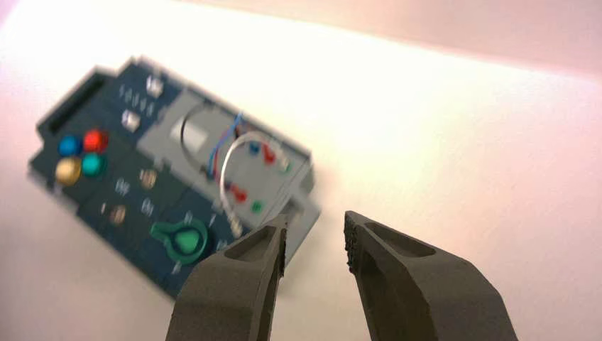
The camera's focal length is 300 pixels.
The distance from the camera to the spot at pixel <117, 272> is 41.5 cm.
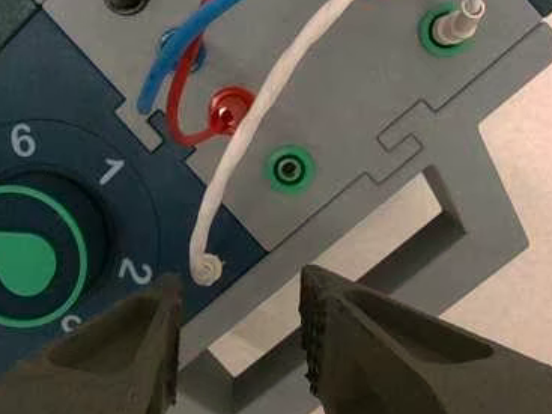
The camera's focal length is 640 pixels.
The distance from the camera to the green socket @ <429, 39> is 17.7 cm.
